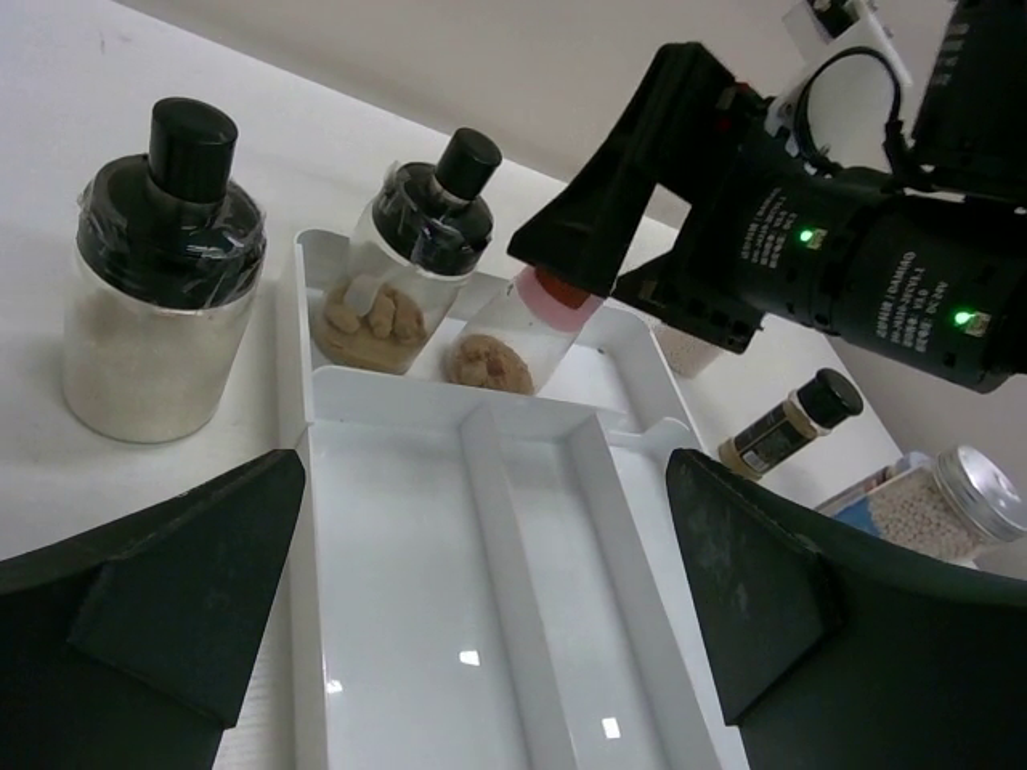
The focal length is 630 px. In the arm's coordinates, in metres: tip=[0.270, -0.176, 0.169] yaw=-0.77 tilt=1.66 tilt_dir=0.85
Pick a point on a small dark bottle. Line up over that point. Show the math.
Small dark bottle: pixel (828, 400)
Where the gripper would land: (311, 651)
Gap right in the image ≈ 0.298 m
Gap up in the image ≈ 0.210 m
Image right, in the arm's axes = (cos(yaw), sin(yaw)) = (cos(-0.77), sin(-0.77)) = (0.718, -0.696)
Image up, in the arm's axes = (-sin(yaw), cos(yaw)) = (0.696, 0.718)
Move = gap right × image right + gap up × image up = 0.298 × (0.718, -0.696) + 0.210 × (0.696, 0.718) = (0.360, -0.057) m
New position = tip + move = (0.270, -0.176) + (0.360, -0.057) = (0.630, -0.233) m
Distance to move = √(0.360² + (-0.057)²) = 0.364 m
Lined up to begin with (within 0.02 m)? 0.364 ≥ 0.02, so no
